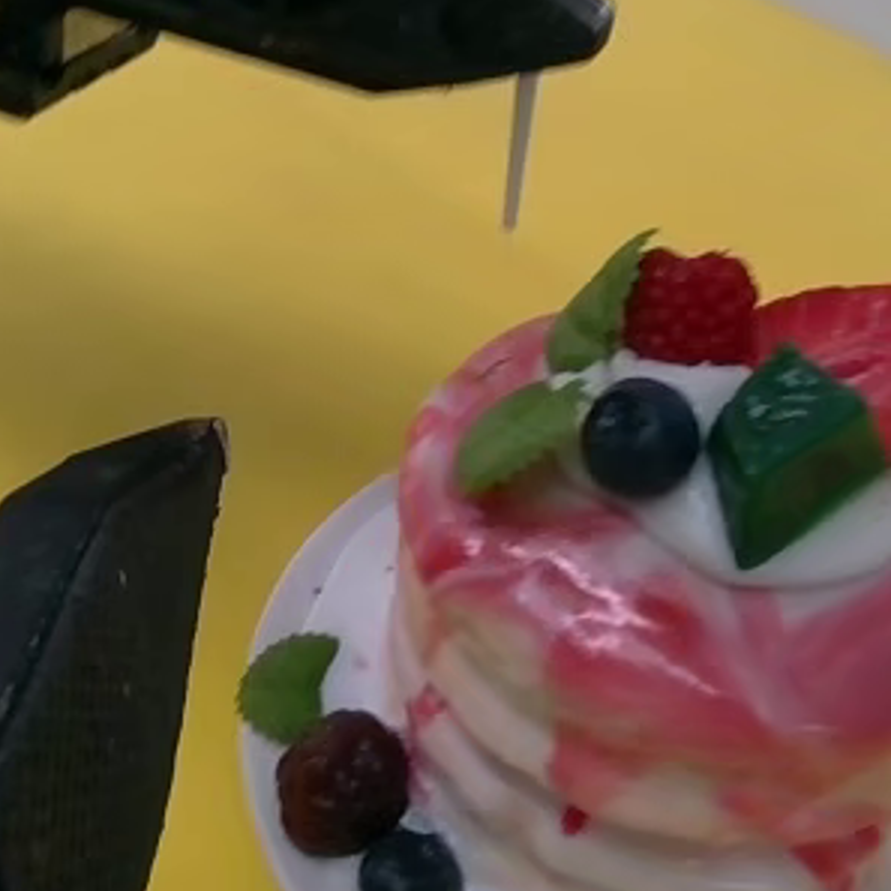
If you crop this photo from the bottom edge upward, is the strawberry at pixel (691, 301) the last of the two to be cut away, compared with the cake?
yes
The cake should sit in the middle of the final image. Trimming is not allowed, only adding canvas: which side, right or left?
right
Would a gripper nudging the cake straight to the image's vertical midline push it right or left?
left
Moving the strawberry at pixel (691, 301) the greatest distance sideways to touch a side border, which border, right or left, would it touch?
left
